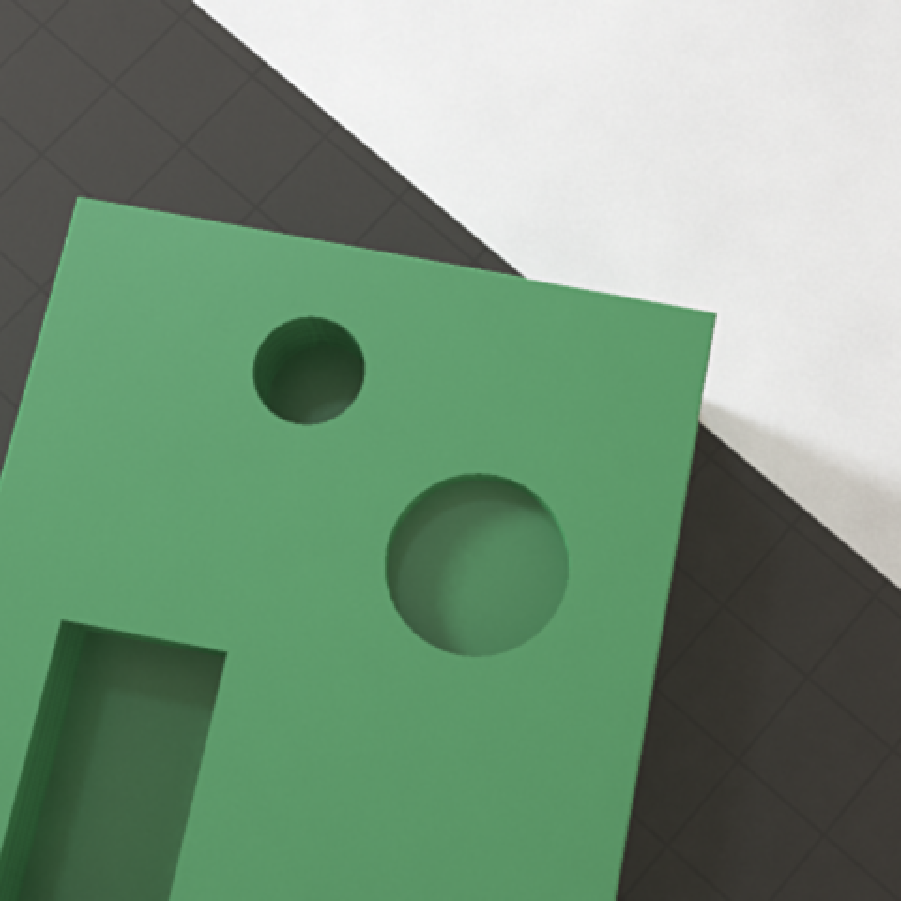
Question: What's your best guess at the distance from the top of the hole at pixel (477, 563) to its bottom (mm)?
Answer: 6

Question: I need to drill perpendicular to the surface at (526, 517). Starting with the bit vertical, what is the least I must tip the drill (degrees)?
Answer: 0

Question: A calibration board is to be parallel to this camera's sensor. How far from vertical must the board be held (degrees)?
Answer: 77

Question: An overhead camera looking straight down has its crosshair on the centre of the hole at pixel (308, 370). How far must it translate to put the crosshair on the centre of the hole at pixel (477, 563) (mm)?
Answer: 50

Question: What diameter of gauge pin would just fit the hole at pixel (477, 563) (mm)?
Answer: 35

